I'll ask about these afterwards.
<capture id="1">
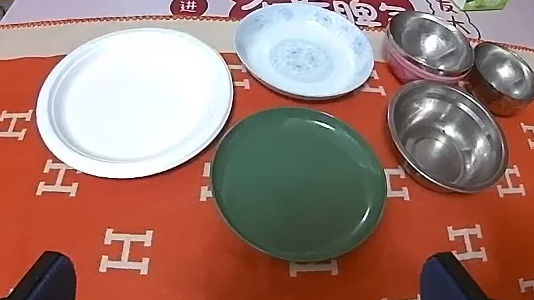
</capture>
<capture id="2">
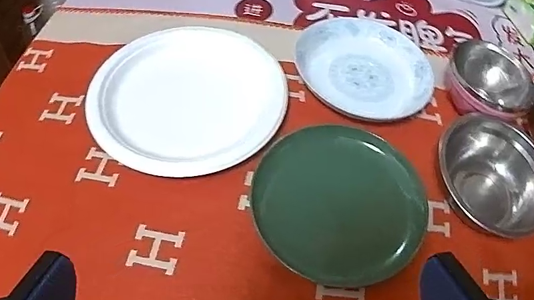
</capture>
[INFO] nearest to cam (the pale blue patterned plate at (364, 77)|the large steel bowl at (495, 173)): The large steel bowl.
